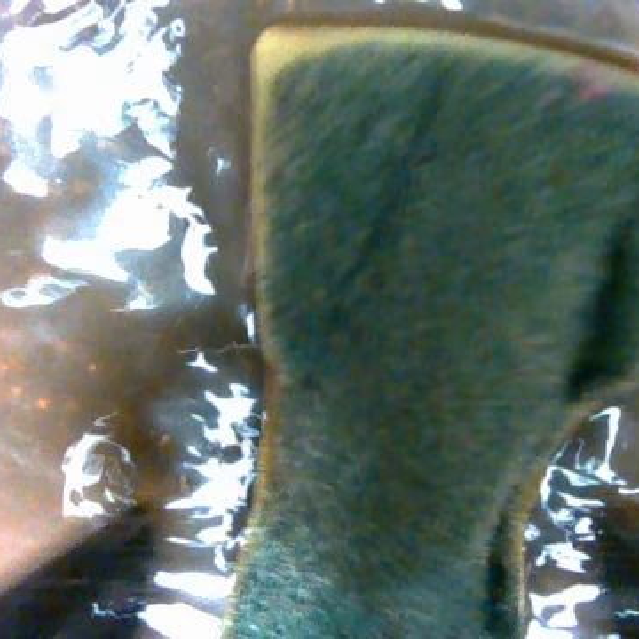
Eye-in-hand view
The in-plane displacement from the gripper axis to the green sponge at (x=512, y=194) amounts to 1.9 centimeters to the right and 5.4 centimeters up.
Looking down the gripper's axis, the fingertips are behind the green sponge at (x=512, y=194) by 0.7 centimeters.
